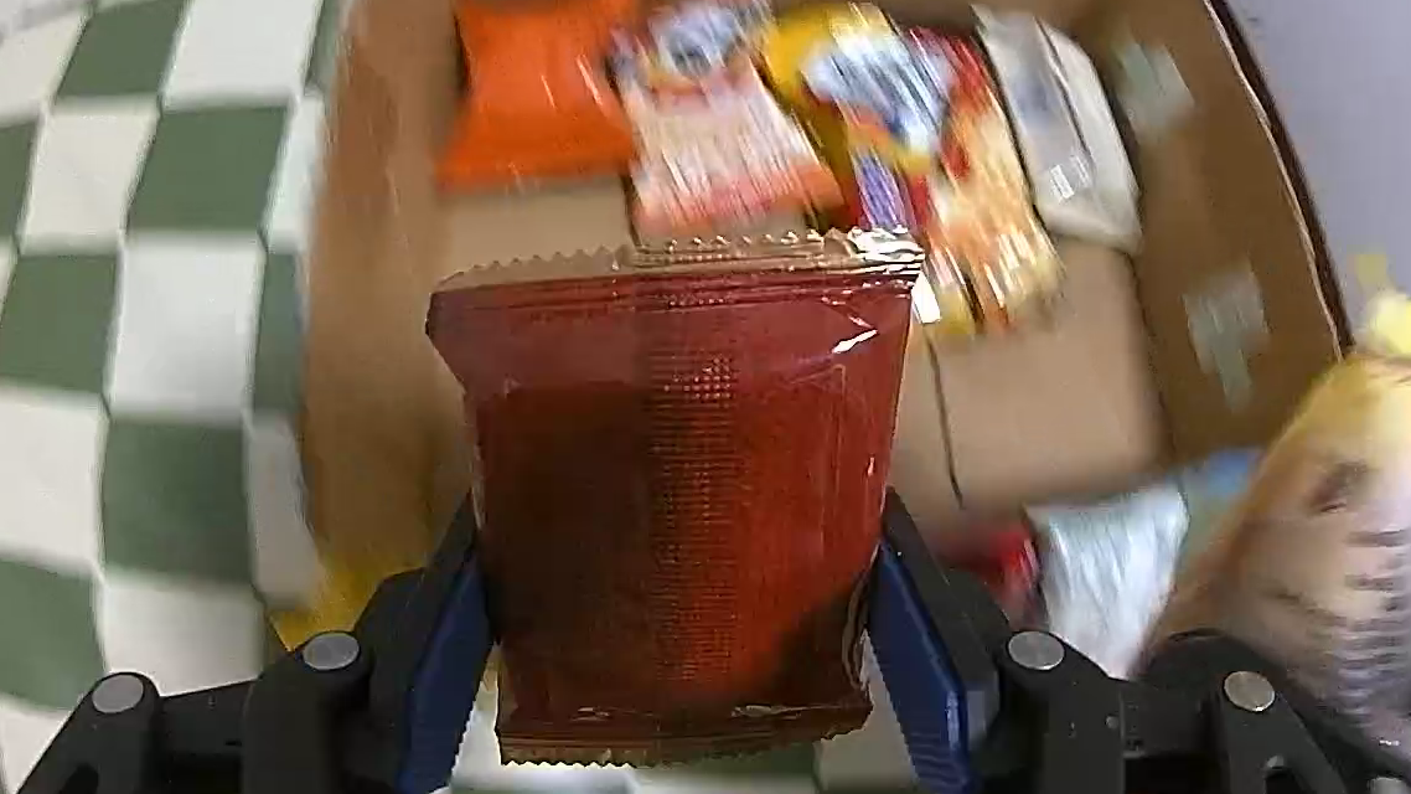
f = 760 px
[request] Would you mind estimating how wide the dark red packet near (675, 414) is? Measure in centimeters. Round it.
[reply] 5 cm
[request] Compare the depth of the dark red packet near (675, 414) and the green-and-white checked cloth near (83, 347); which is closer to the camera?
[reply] the dark red packet
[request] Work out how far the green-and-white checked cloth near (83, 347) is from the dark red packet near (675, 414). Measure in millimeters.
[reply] 335 mm
